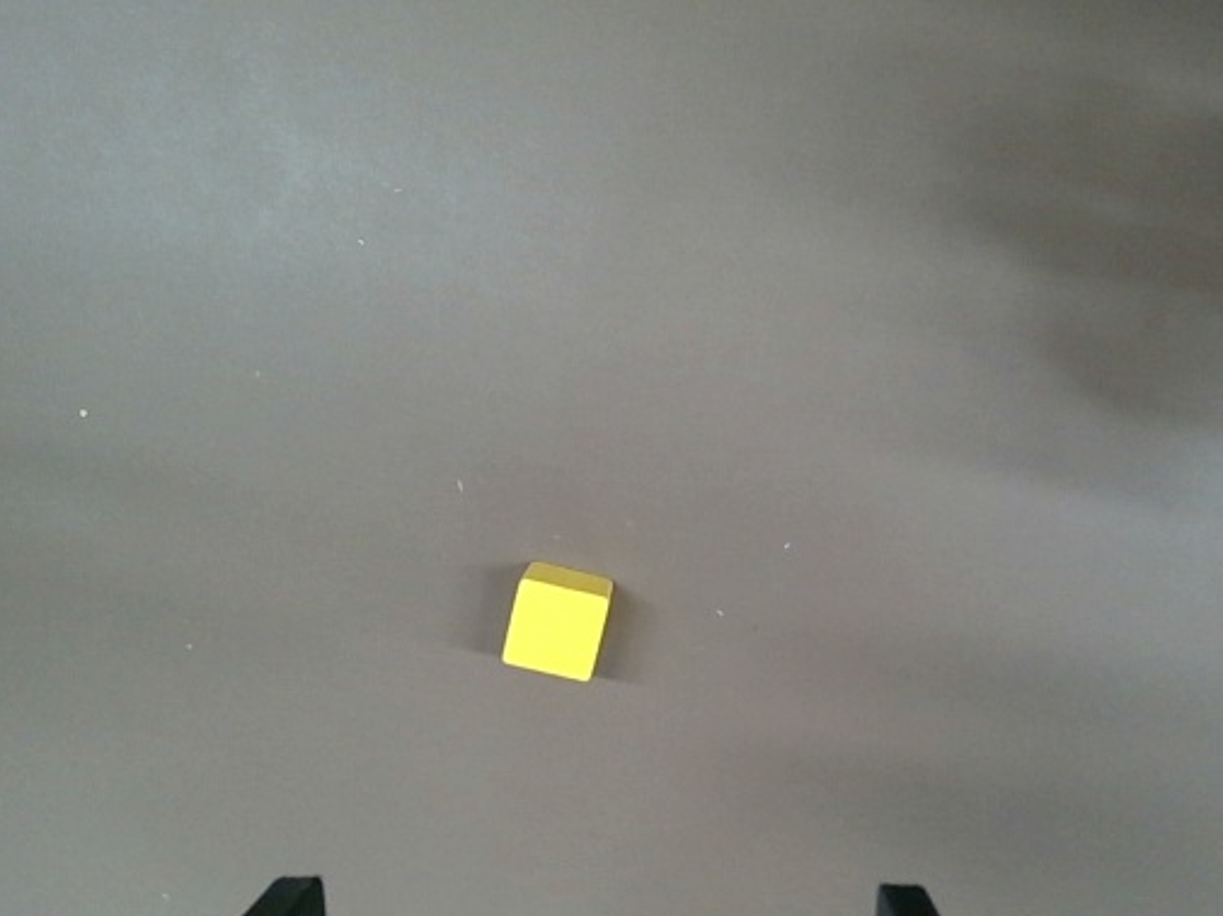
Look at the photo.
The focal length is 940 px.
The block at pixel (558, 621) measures 0.051m across.
